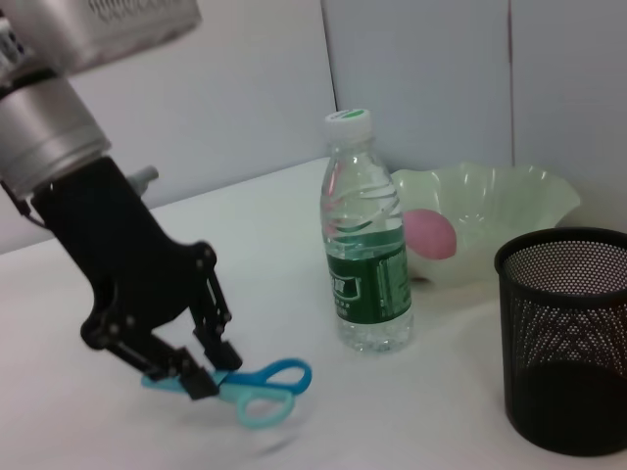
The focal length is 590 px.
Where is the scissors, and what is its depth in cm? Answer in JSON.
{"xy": [240, 389], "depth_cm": 37.7}
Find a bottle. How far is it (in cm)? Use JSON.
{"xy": [360, 205], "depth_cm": 40.5}
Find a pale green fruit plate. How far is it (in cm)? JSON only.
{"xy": [493, 206], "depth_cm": 62.6}
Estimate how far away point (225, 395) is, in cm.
37.9
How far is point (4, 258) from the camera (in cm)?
76.6
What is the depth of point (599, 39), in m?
0.499
